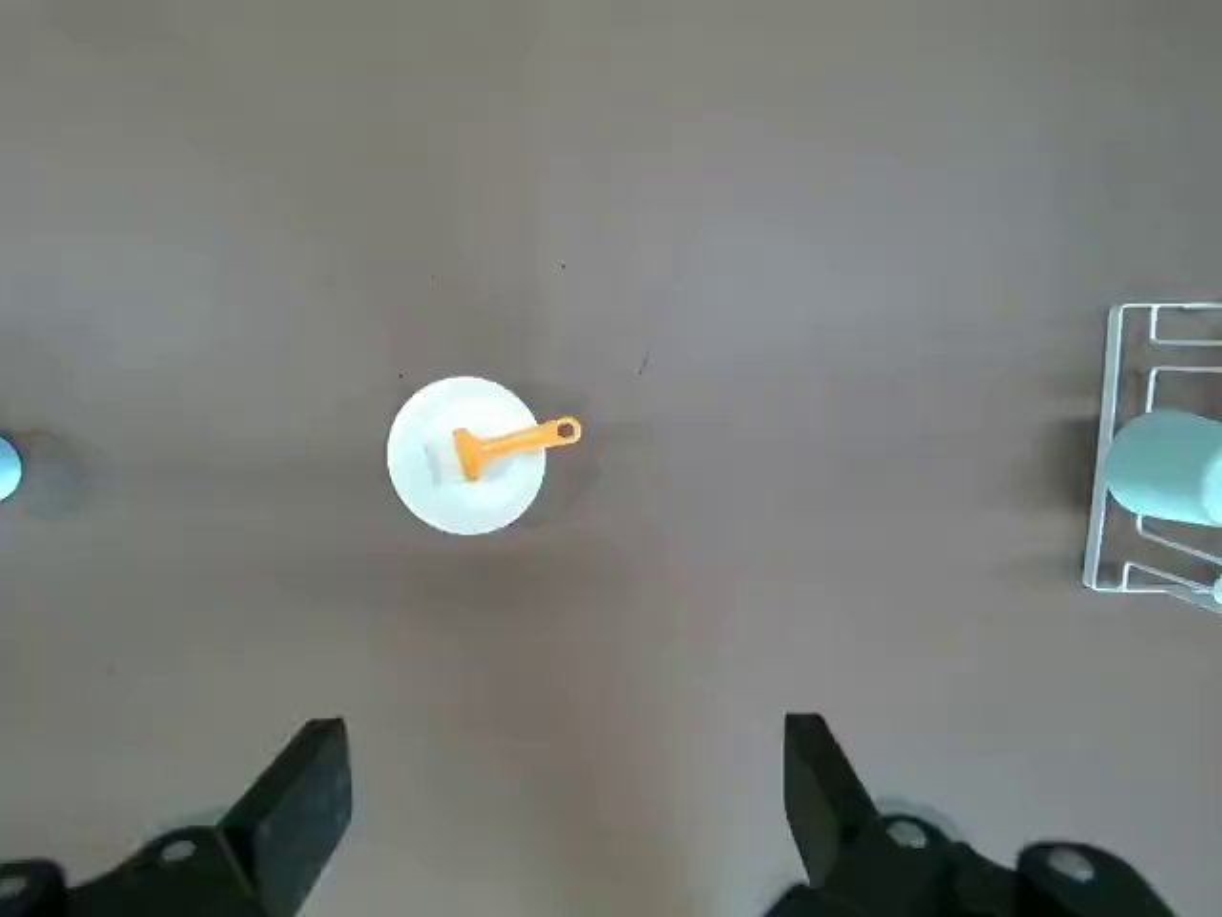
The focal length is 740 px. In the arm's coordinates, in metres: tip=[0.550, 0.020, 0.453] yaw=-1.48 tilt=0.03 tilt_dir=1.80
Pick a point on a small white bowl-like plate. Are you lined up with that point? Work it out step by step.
Small white bowl-like plate: at (461, 507)
Where the gripper would land: (622, 462)
Gap right in the picture ≈ -0.126 m
Gap up in the picture ≈ -0.032 m
Picture right, in the arm's axes = (cos(yaw), sin(yaw)) = (cos(-1.48), sin(-1.48)) = (0.091, -0.996)
Picture up, in the arm's axes = (-sin(yaw), cos(yaw)) = (0.996, 0.091)
Move = gap right * picture right + gap up * picture up = -0.126 * (0.091, -0.996) + (-0.032) * (0.996, 0.091) = (-0.043, 0.123) m
New position = tip + move = (0.550, 0.020) + (-0.043, 0.123) = (0.507, 0.143) m
Length of the move = sqrt((-0.043)^2 + 0.123^2) = 0.130 m
Lined up (within 0.02 m)? 0.130 >= 0.02, so no
